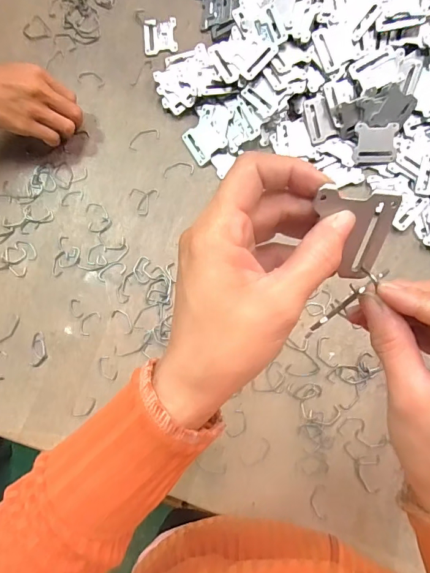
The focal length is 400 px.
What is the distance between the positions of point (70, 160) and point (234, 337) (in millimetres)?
439

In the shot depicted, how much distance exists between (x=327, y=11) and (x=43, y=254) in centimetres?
44.7

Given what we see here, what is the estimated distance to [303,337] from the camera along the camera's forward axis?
1.513 ft

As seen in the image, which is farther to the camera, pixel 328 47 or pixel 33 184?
pixel 33 184

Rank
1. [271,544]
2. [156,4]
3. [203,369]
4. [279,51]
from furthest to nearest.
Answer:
[156,4]
[279,51]
[271,544]
[203,369]

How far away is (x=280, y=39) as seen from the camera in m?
0.471

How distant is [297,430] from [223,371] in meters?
0.311

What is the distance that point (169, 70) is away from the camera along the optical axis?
1.685ft

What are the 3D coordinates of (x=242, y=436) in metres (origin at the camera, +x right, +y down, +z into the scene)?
(0.031, 0.169, 0.451)

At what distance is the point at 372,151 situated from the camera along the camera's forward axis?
1.570 ft

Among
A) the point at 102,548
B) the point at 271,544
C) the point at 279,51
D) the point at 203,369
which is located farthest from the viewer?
the point at 279,51

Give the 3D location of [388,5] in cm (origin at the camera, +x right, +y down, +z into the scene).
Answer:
(19.9, -32.3, 46.2)

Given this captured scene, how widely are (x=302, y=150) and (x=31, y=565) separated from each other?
0.463 meters

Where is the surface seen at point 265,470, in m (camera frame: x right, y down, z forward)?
(0.056, 0.202, 0.442)

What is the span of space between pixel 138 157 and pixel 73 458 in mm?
404

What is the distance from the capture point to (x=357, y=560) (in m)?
0.356

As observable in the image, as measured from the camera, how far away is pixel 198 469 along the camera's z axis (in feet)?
1.474

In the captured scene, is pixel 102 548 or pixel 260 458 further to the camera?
pixel 260 458

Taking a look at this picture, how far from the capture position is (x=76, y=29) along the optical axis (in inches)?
21.81

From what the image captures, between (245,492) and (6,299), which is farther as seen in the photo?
(6,299)

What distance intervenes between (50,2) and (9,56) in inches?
3.90

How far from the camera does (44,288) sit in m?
0.495

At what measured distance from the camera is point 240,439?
1.478 feet
